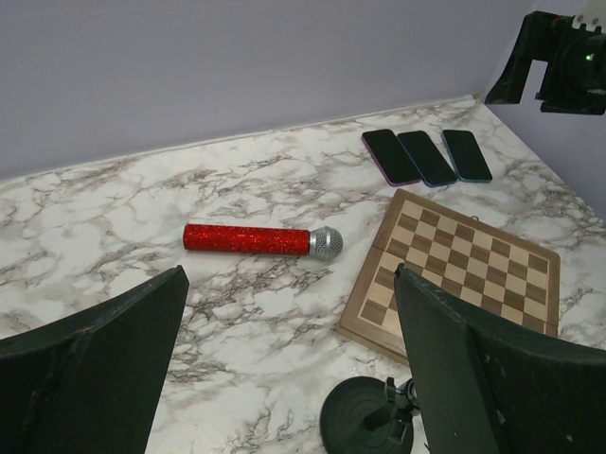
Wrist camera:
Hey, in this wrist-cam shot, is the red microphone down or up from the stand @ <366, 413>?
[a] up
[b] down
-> a
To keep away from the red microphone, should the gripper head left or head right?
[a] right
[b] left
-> b
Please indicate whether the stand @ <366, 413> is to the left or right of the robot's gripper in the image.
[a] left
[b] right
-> b
